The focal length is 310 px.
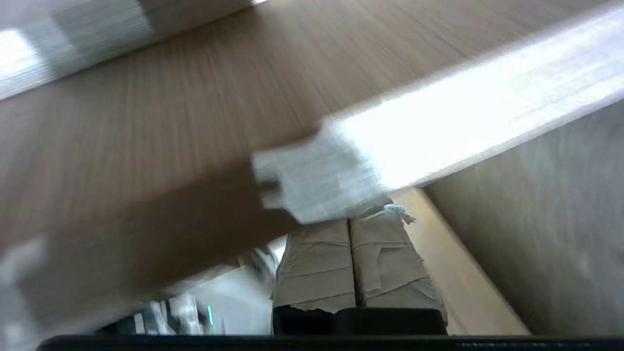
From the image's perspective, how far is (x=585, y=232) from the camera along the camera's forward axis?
449 millimetres

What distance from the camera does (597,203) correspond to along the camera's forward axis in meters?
0.42

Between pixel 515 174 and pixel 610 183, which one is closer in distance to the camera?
pixel 610 183

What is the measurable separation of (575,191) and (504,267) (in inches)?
10.88

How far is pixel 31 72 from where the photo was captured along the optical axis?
0.45 meters

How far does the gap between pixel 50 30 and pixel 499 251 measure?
860 mm

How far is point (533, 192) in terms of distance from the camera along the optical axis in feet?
1.69

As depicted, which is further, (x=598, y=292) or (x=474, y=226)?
(x=474, y=226)

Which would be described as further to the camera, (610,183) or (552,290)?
(552,290)

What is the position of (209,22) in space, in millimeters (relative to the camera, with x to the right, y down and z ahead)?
(-162, -241, 486)

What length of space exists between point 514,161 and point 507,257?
0.727 feet

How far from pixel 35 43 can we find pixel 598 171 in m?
0.77

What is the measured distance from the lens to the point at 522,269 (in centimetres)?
60.5

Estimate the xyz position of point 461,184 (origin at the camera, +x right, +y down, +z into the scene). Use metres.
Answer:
(0.332, 0.015, 0.702)

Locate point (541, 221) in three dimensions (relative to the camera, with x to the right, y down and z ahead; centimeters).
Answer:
(38.2, 7.3, 52.0)

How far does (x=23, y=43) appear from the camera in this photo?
0.43 metres

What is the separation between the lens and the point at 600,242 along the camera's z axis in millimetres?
430

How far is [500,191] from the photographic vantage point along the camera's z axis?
1.943 feet

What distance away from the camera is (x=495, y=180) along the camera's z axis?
596 millimetres

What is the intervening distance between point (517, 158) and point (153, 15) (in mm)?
616
